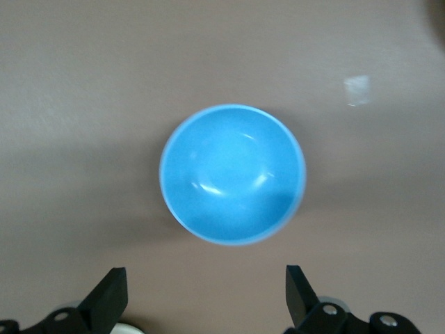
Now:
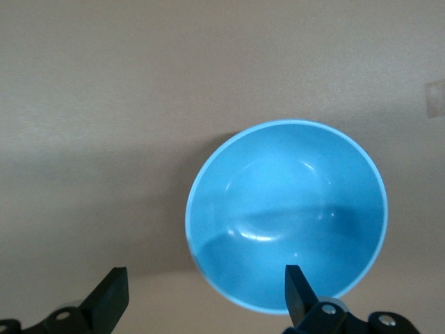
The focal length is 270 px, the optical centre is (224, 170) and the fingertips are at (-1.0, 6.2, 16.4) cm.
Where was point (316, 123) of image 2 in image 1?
[253, 108]
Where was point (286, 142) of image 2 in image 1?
[234, 122]
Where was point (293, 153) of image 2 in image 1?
[241, 130]
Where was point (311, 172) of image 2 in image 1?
[256, 145]
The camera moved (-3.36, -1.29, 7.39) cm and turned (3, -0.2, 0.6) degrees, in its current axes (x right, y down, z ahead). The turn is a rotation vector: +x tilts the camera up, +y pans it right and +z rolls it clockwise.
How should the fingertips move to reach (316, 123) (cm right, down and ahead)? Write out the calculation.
In image 1: (253, 108)
Lens distortion: small
Corrected for the turn = (253, 108) rotated by (-3, 0.2, -0.6) degrees = (253, 122)
Parallax in x = 253 - 316 = -63 px
Pixels from centre = 253 - 224 = 29 px
Depth = (focal length · move right - pixels from centre · move ahead) / parallax = (270 · (-3.36) - 29 · 7.39) / (-63) = (-907.2 - 214.31) / (-63) = -1121.51 / (-63) = 17.8 cm
Right of the camera = (x - centre x) · depth / focal length = (316 - 224) · 17.8 / 270 = 6.1 cm
Down from the camera = (y - centre y) · depth / focal length = (123 - 170) · 17.8 / 270 = -3.1 cm
From the fingertips = (right, down, depth) - fingertips = (6.1, -3.1, 17.8) - (-1.0, 6.2, 16.4) = (7.1, -9.3, 1.4) cm
Is that point where the fingertips would close? no
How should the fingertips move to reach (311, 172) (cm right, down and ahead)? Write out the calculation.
In image 1: (256, 145)
Lens distortion: small
Corrected for the turn = (256, 145) rotated by (-3, 0.2, -0.6) degrees = (257, 159)
Parallax in x = 257 - 311 = -54 px
Pixels from centre = 257 - 224 = 33 px
Depth = (focal length · move right - pixels from centre · move ahead) / parallax = (270 · (-3.36) - 33 · 7.39) / (-54) = (-907.2 - 243.87) / (-54) = -1151.07 / (-54) = 21.3 cm
Right of the camera = (x - centre x) · depth / focal length = (311 - 224) · 21.3 / 270 = 6.9 cm
Down from the camera = (y - centre y) · depth / focal length = (172 - 170) · 21.3 / 270 = 0.2 cm
From the fingertips = (right, down, depth) - fingertips = (6.9, 0.2, 21.3) - (-1.0, 6.2, 16.4) = (7.9, -6.0, 4.9) cm
Is that point where the fingertips would close? no
